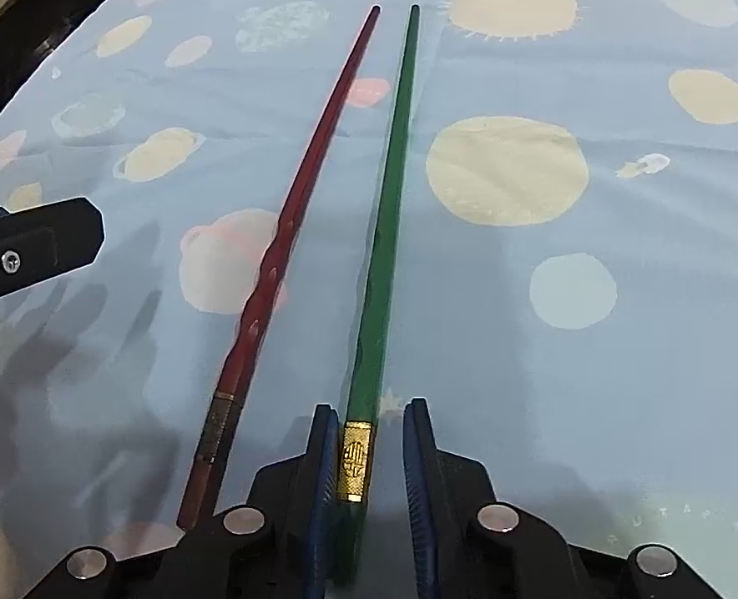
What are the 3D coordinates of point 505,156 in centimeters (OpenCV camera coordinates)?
(4.5, -4.8, 16.4)

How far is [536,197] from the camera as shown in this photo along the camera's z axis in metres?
0.153

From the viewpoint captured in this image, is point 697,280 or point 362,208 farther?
point 362,208

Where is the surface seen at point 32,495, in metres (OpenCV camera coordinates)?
(-0.114, 0.066, 0.139)

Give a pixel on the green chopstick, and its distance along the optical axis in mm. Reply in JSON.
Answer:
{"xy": [386, 227], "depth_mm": 158}

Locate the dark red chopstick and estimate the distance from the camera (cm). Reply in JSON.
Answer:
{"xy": [290, 235], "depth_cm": 16.5}

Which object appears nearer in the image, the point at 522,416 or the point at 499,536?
the point at 499,536

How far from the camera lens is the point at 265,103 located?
0.208 meters

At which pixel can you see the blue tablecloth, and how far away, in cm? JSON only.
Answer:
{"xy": [707, 202], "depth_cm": 13.7}

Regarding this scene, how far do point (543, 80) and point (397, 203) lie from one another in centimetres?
8.1

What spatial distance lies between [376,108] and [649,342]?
13.0cm

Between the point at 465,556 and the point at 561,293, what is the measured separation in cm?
8.4

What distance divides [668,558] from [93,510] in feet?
0.491

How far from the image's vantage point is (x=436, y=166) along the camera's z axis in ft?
0.550

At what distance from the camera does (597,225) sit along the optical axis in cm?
14.3

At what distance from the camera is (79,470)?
0.140 m

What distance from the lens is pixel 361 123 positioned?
18.7 centimetres

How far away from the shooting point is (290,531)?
7.8 cm

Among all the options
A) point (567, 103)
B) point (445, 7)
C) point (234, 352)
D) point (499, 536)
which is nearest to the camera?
point (499, 536)

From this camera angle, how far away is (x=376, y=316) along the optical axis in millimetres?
143
